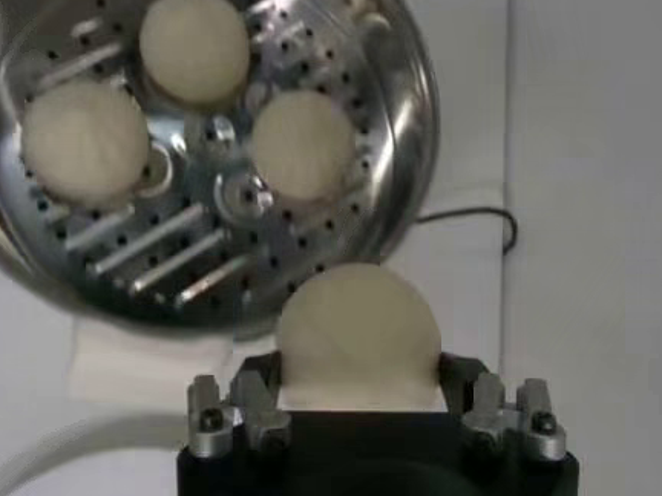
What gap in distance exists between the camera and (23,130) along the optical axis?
0.309 metres

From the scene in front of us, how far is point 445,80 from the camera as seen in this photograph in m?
0.599

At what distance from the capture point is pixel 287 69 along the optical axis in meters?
0.387

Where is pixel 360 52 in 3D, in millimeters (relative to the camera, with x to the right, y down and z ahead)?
(23, -149, 380)

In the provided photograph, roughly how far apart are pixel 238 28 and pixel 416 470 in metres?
0.316

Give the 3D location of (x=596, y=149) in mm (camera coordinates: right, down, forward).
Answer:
(332, -124, 620)

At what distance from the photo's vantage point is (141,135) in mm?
330

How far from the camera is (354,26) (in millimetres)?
373

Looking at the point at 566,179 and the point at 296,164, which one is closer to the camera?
the point at 296,164

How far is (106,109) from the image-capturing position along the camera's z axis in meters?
0.312

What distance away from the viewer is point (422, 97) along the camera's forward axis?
325 mm

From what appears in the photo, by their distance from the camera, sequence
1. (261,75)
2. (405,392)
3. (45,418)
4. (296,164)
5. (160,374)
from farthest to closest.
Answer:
1. (45,418)
2. (261,75)
3. (296,164)
4. (160,374)
5. (405,392)

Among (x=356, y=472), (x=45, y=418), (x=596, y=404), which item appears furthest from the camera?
(x=596, y=404)

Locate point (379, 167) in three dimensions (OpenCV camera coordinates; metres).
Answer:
(0.036, -0.061, 0.378)

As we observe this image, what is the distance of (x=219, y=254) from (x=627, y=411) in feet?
1.612

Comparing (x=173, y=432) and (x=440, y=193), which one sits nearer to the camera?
(x=173, y=432)

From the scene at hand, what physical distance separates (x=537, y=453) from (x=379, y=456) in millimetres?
46

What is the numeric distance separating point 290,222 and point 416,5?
393 mm

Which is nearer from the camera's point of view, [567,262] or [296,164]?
[296,164]

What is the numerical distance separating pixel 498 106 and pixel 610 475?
43.6cm

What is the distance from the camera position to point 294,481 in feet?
0.438

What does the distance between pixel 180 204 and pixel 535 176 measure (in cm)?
42.6

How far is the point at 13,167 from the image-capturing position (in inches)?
12.91
